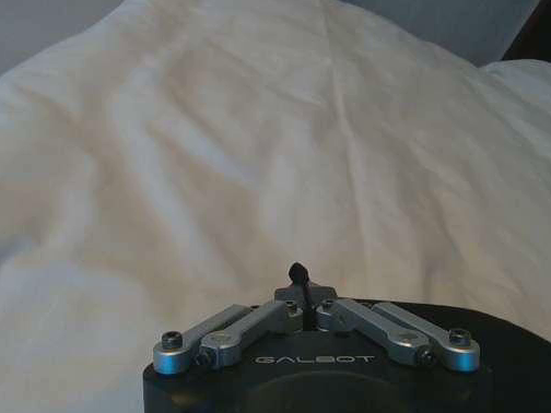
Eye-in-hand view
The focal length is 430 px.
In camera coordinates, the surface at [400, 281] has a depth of 28 centimeters.
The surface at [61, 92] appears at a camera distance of 31 centimeters.
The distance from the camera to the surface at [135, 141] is 30 centimeters.
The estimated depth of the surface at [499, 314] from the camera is 31 centimeters.
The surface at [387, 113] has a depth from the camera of 54 centimeters.
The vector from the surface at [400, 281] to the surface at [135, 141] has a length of 20 centimeters.
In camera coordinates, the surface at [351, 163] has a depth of 38 centimeters.
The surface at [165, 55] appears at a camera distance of 44 centimeters.
